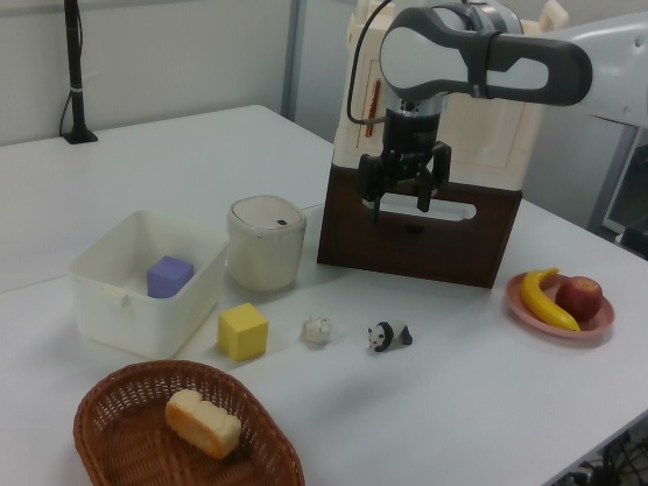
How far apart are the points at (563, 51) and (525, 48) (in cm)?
3.9
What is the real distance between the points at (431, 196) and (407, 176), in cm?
6.5
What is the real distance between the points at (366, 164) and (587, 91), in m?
0.363
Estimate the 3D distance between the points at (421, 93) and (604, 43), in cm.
20.3
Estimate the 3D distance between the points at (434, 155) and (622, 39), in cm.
39.5
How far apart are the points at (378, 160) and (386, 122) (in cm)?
5.2
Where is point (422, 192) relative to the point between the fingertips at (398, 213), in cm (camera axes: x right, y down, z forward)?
3.8, -3.2, 0.6
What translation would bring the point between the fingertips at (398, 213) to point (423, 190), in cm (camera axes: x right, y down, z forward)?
3.9, -3.5, 0.2
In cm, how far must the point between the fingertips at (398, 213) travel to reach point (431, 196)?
5.6
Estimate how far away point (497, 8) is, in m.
0.829
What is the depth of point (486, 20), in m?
0.808
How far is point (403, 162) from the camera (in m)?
1.001
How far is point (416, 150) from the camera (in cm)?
97.2
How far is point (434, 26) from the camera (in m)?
0.768
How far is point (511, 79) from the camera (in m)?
0.708
